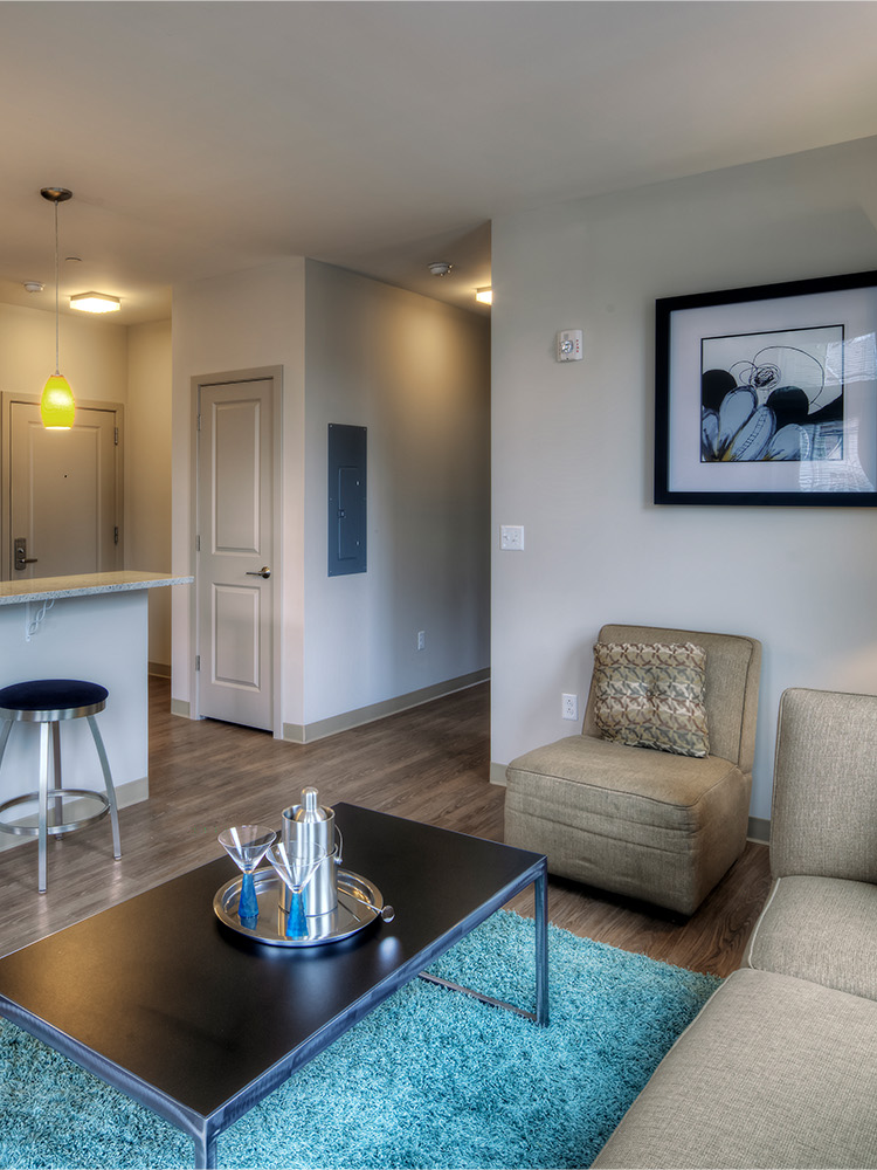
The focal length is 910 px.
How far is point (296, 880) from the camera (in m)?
1.84
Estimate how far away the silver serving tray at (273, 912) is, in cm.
188.8
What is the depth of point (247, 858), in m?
1.87
